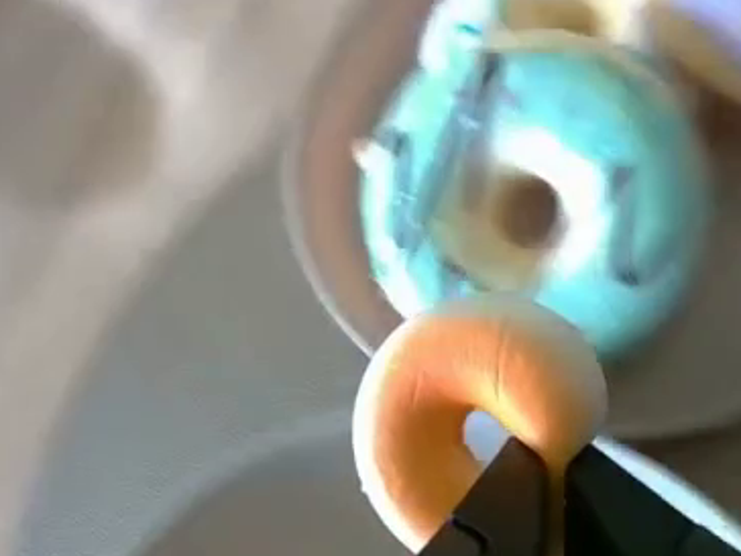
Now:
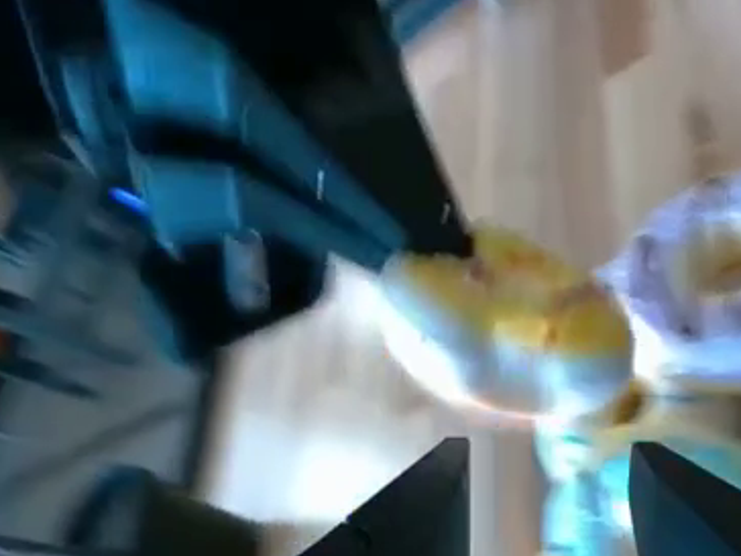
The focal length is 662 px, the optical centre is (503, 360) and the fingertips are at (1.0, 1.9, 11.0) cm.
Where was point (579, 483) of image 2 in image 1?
[474, 65]
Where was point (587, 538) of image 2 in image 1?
[442, 141]
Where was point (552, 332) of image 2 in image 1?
out of view
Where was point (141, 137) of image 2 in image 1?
out of view
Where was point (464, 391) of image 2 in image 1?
out of view
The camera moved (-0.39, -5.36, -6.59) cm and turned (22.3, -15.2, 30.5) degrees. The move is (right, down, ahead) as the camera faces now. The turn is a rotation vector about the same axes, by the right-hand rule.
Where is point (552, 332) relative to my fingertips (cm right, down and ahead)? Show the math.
Match in image 1: out of view, so can't triangulate
Estimated depth ~ 13.3 cm
Right of the camera = (x - centre x) * depth / focal length = (552 - 503) * 13.3 / 662 = 1.0 cm
Down from the camera = (y - centre y) * depth / focal length = (332 - 360) * 13.3 / 662 = -0.6 cm
Offset = (right, down, depth) - fingertips = (1.0, -0.6, 13.3) - (1.0, 1.9, 11.0) = (0.0, -2.5, 2.3) cm
Would the fingertips close on that exact spot? no
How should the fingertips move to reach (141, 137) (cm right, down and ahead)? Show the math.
Match in image 1: out of view, so can't triangulate
Estimated depth ~ 14.7 cm
Right of the camera = (x - centre x) * depth / focal length = (141 - 503) * 14.7 / 662 = -8.0 cm
Down from the camera = (y - centre y) * depth / focal length = (137 - 360) * 14.7 / 662 = -5.0 cm
Offset = (right, down, depth) - fingertips = (-8.0, -5.0, 14.7) - (1.0, 1.9, 11.0) = (-9.0, -6.9, 3.7) cm
Would the fingertips close on that exact spot? no
